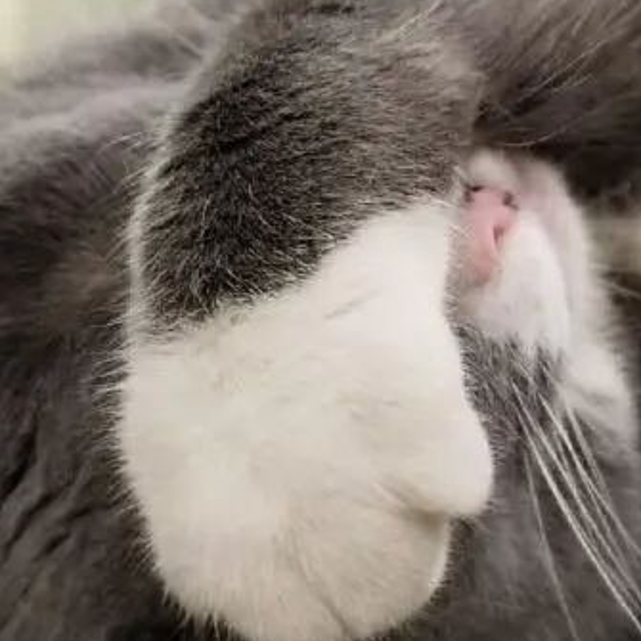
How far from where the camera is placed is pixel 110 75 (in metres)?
1.06

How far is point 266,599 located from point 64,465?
0.85ft

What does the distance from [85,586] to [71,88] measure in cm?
34

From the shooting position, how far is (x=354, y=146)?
0.77m

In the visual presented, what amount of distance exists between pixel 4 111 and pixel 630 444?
475 millimetres

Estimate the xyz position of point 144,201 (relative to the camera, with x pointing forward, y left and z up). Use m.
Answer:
(0.81, 0.09, 0.06)

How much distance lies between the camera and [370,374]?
686 mm

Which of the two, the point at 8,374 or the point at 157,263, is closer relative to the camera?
the point at 157,263

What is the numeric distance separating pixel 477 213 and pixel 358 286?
0.52 ft

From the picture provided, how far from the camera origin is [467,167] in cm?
87

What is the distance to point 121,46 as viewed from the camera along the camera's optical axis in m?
1.08

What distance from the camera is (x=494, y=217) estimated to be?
33.8 inches

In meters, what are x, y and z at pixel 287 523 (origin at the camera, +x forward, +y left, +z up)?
(0.69, 0.01, -0.09)

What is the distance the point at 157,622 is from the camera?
906mm

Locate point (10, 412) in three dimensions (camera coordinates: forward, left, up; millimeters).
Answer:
(960, 190, -56)

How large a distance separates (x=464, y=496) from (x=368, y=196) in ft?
0.52

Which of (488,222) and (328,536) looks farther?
(488,222)

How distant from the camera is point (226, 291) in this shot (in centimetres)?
73

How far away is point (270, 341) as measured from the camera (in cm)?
71

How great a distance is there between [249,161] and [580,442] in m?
0.28
